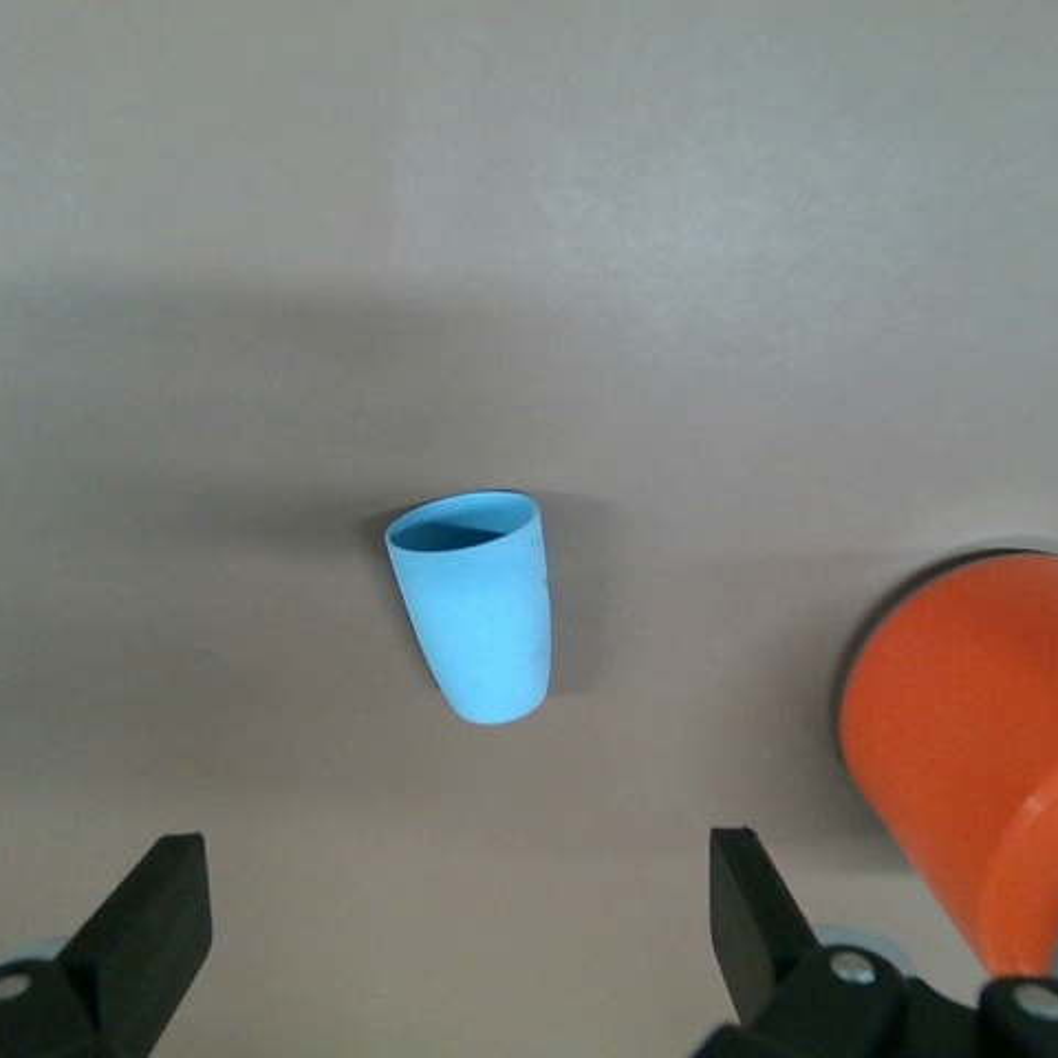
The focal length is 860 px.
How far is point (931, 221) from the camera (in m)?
0.408
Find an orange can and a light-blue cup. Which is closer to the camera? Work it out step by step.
Orange can: pixel (1028, 704), depth: about 35.0 cm
Light-blue cup: pixel (455, 589), depth: about 39.4 cm
Comparison: 35.0 < 39.4
Closer: orange can
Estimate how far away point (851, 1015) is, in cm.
9.5
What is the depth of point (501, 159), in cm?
40.4
